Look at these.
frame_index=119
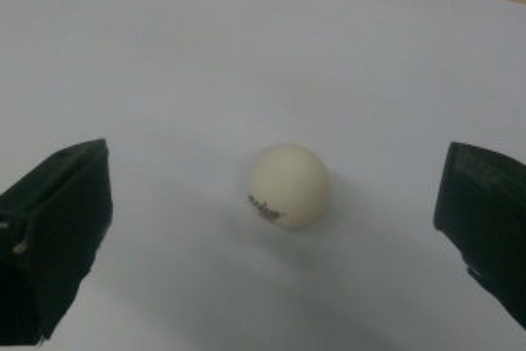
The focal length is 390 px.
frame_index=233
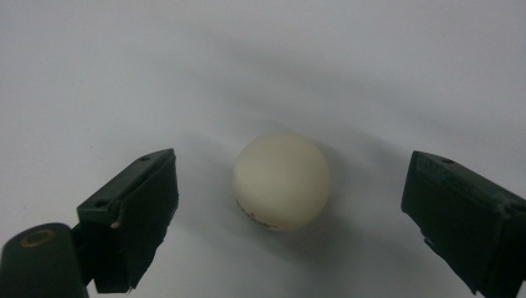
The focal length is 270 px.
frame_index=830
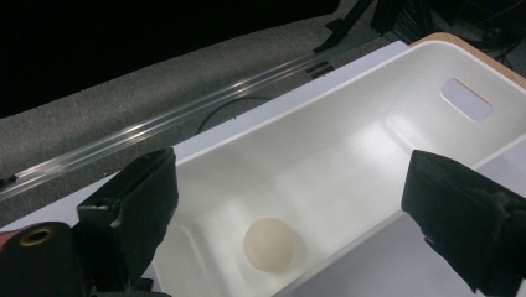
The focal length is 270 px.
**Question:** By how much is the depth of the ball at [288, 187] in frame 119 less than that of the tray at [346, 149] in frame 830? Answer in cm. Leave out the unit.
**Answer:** 10.6

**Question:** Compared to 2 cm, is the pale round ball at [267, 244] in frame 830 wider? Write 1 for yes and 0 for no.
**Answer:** 1

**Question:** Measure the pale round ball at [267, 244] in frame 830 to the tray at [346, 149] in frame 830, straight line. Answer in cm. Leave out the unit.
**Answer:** 12.4

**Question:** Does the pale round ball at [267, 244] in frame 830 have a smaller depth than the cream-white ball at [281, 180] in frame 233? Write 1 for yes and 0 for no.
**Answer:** 0

